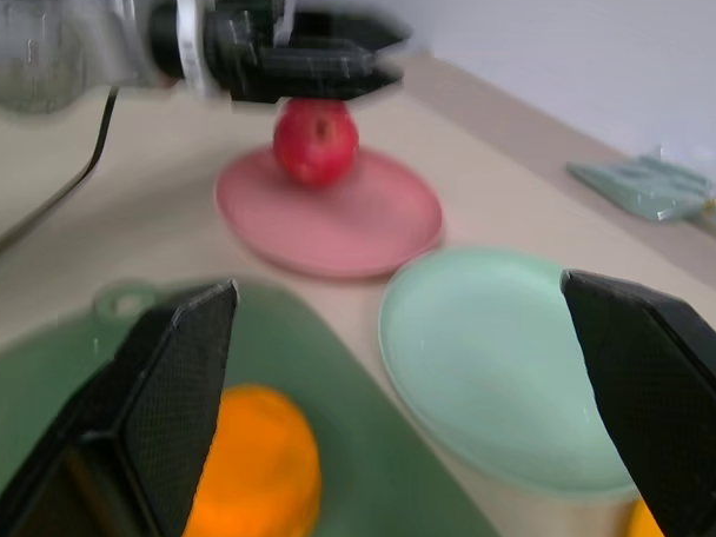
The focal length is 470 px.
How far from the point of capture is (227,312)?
96 millimetres

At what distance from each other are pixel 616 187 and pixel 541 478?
407 millimetres

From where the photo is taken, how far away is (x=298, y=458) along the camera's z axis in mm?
193

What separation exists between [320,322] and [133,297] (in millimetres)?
124

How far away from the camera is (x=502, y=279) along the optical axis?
0.372 meters

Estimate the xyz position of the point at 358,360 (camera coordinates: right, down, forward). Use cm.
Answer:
(0.0, 5.9, 29.8)

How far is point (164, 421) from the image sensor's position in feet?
0.214

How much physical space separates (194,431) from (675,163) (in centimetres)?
66.5

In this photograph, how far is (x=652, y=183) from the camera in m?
0.554

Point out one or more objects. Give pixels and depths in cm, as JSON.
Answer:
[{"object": "red-pink apple", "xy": [317, 141], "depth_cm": 37.9}]

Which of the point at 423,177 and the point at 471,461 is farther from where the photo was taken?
the point at 423,177

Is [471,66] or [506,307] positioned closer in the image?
[506,307]

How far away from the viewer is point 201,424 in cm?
7.8

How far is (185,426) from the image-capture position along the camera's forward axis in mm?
71

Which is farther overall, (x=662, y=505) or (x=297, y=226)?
(x=297, y=226)

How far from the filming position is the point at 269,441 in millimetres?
195

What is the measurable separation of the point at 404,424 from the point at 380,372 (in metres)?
0.037

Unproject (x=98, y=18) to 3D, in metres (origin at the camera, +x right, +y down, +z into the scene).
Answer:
(-0.132, -0.127, 0.231)
